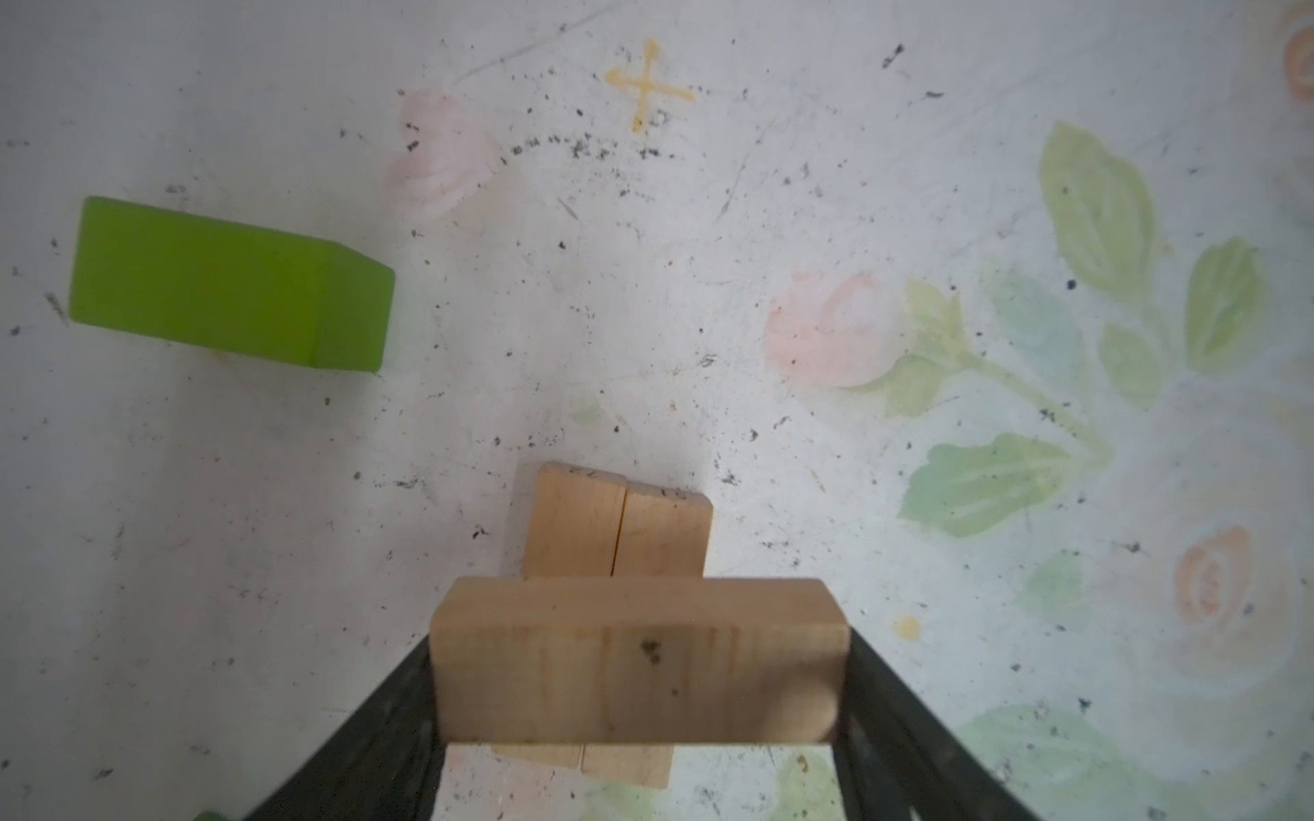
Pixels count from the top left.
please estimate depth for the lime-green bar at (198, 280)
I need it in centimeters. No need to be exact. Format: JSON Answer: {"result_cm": 11}
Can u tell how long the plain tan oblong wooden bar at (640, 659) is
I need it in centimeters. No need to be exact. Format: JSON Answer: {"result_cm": 7}
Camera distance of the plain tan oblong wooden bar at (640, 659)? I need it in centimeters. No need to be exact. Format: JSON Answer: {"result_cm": 8}
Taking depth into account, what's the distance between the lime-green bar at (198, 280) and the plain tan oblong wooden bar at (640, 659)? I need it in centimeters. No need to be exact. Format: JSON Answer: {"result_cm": 13}
